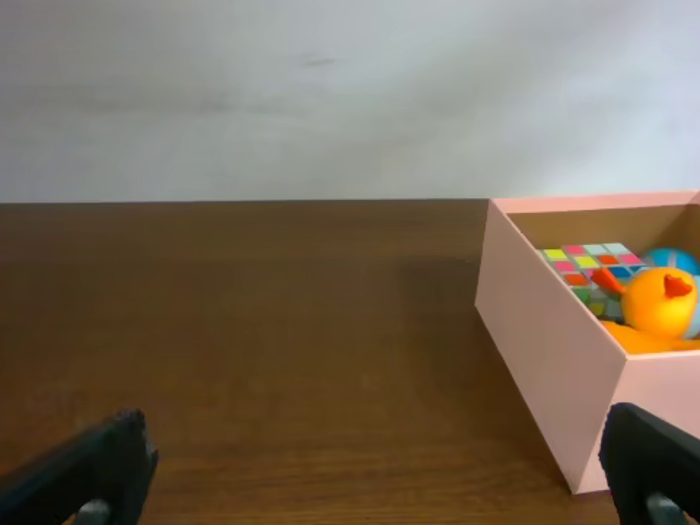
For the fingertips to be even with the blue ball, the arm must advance 0.282 m.
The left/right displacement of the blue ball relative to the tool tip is 0.233 m right.
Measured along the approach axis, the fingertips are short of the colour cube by 0.273 m.
